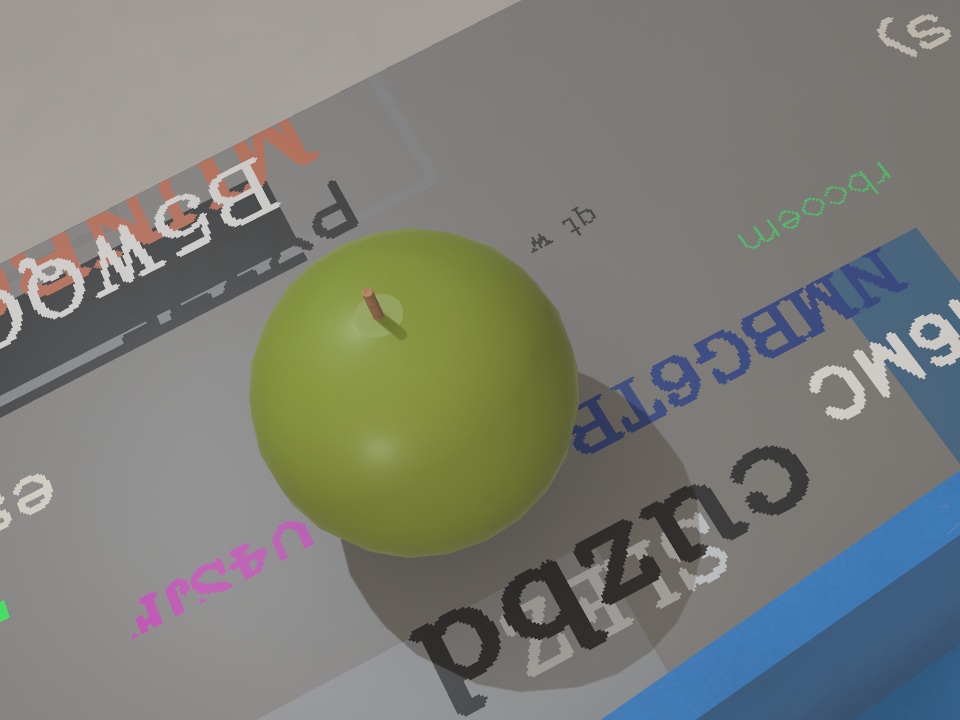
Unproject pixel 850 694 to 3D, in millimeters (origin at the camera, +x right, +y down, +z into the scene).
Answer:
(80, 73, 356)

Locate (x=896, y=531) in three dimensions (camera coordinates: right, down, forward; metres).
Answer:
(0.081, 0.033, 0.318)

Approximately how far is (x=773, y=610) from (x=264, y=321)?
197 millimetres

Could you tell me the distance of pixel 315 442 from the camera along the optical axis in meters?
0.367

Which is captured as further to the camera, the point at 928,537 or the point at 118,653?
the point at 118,653

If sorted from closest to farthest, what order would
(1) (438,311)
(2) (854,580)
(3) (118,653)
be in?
(2) (854,580)
(1) (438,311)
(3) (118,653)

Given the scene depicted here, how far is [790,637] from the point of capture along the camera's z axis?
312 millimetres

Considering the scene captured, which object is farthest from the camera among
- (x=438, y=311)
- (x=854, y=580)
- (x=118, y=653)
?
(x=118, y=653)

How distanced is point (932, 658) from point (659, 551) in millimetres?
70

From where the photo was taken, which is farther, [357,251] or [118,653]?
[118,653]

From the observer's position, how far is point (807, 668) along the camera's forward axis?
324 millimetres

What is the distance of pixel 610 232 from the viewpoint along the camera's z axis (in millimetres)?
455

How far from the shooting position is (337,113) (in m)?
0.494

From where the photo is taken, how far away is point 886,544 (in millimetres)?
317

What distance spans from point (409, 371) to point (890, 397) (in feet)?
0.429

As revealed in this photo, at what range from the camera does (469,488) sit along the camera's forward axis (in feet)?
1.207

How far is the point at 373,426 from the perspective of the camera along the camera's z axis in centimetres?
36.1

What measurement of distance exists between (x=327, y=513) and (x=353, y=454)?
0.070 feet

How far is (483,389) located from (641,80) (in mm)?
152

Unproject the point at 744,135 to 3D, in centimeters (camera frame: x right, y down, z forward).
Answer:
(7.5, -6.3, 46.2)

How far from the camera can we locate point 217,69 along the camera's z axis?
5.037 feet

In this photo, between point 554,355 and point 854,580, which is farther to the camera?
point 554,355

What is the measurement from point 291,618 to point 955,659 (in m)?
0.162
